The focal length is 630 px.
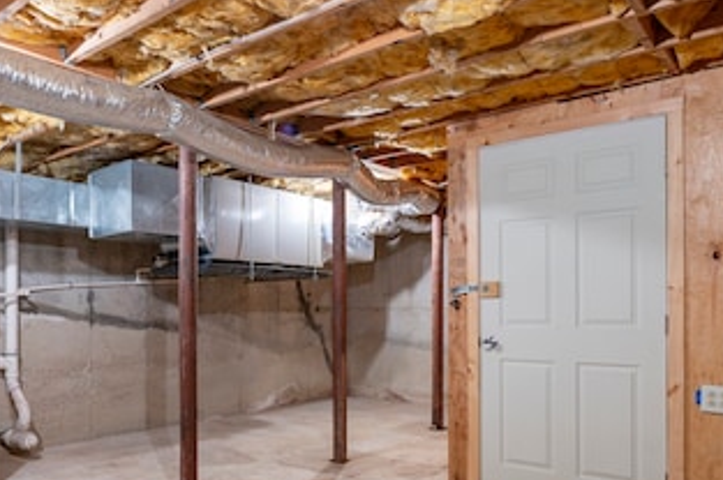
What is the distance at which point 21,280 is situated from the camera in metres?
4.39

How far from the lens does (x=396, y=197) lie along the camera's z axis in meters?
5.14

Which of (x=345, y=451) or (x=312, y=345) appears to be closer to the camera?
(x=345, y=451)

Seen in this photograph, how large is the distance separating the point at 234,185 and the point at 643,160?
284cm

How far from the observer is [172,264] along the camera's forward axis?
496 centimetres

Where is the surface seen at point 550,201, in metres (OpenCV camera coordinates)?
(0.92, -0.17, 3.45)

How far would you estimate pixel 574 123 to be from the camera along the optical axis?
3432mm

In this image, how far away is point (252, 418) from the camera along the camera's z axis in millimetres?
5855

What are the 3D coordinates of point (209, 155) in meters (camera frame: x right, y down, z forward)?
(-0.82, -0.44, 3.29)

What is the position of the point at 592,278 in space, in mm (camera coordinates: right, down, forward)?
(1080, 205, 3304)

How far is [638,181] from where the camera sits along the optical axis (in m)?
3.26

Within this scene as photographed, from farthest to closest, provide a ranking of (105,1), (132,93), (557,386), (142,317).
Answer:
(142,317), (557,386), (132,93), (105,1)

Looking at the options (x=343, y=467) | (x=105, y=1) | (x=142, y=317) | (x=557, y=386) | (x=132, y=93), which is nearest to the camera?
(x=105, y=1)

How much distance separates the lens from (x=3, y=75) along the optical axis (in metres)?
2.28

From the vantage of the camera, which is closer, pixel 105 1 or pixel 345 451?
pixel 105 1

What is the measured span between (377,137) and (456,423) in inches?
77.1

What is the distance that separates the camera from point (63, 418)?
14.7 ft

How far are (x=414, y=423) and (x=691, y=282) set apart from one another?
330 cm

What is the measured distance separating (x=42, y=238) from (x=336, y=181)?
7.63 ft

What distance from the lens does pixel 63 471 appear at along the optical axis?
370 cm

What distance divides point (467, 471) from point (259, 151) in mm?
2113

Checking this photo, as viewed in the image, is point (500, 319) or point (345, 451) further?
point (345, 451)

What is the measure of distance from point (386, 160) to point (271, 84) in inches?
85.4
